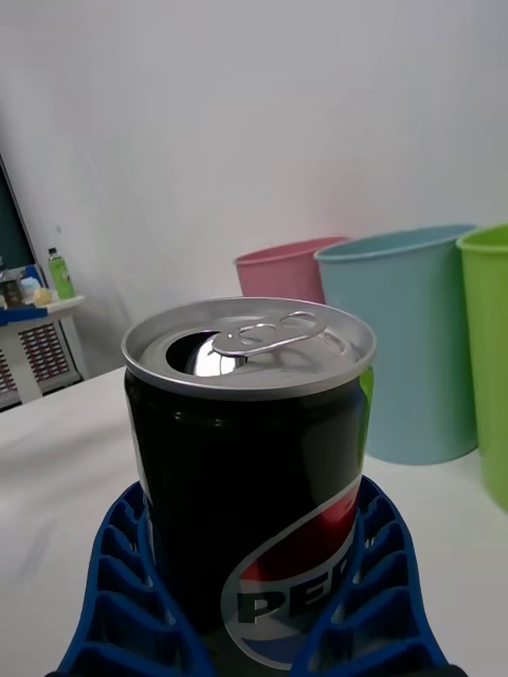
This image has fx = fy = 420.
Question: Depth ordering question: the green bin near (489, 360) in front of the point at (327, 36) relative to the camera?
Answer: yes

Question: distance from camera to the point at (228, 292)? I need it in mm.
Answer: Its depth is about 945 mm.

Question: For this image, is the light blue bin near (407, 340) less than 700 mm away from the camera?
Answer: yes

Question: Measure the straight-line distance from the green bin near (489, 360) to the light blue bin near (407, 340). I need it in mm.
Answer: Around 81 mm.

Question: Tell me which of the pink bin near (279, 269) and the point at (52, 133) sits nearer to the lens.
Answer: The pink bin near (279, 269) is closer to the camera.

Question: How far off is the point at (26, 151) from whoever took this picture? I need it in mm.
Answer: It's 2154 mm away.

Question: In this photo, does the point at (80, 333) lie less than 2000 mm from the point the shot was taken from?
Answer: no

Question: Checking: how far is the point at (149, 292) from my camera right now? I need it in mm.
Answer: Its depth is about 1361 mm.

